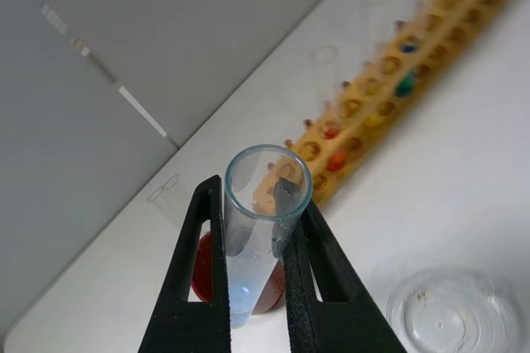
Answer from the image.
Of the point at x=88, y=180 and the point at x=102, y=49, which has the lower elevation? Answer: the point at x=88, y=180
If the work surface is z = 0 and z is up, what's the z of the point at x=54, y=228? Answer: 6.8 centimetres
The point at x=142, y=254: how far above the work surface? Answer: 0.0 centimetres
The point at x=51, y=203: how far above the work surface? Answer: 10.1 centimetres
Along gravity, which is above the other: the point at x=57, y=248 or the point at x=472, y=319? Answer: the point at x=57, y=248
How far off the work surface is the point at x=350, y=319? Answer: 32.9 centimetres
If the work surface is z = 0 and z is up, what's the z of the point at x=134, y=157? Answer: 5.3 centimetres
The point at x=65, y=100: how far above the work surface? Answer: 18.0 centimetres
